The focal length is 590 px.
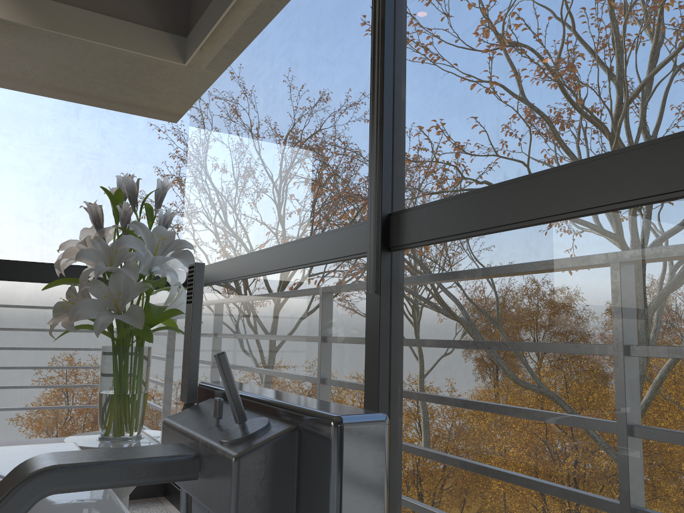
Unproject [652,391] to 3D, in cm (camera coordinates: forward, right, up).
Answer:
(1150, 602, -273)

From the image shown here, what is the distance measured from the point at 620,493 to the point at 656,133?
1176cm

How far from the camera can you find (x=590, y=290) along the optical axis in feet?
7.99

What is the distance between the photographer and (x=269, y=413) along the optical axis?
63 centimetres

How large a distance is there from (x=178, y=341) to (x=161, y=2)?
2700 millimetres

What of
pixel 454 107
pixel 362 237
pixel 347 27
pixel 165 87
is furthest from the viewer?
pixel 165 87

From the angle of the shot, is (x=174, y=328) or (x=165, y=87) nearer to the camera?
(x=174, y=328)

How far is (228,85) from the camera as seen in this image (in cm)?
468

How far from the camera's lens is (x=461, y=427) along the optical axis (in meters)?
47.0

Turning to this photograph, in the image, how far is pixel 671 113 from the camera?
2.39 m

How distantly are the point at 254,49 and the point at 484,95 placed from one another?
6.85 ft

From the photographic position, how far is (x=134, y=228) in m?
1.67

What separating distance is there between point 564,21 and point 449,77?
922 cm

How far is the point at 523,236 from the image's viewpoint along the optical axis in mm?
2678

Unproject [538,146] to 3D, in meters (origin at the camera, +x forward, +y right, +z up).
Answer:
(2.72, 0.90, 0.48)

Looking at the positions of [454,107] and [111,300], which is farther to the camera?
[454,107]

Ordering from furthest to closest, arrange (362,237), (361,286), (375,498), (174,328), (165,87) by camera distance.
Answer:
(165,87) → (361,286) → (174,328) → (362,237) → (375,498)

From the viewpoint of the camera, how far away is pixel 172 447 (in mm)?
639

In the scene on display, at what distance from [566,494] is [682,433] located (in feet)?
2.54

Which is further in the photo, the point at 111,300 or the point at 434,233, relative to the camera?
the point at 111,300

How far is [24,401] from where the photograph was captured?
4.62 meters

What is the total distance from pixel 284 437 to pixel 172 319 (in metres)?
1.49

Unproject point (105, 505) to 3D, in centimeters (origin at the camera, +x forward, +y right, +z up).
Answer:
(96, -38, -41)
